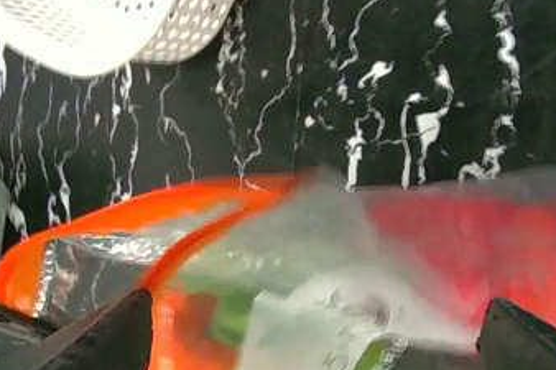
Q1. Can you tell me the distance from the gripper's fingers to the bag at pixel column 303, row 346? No need to be exact.
A1. around 3 centimeters

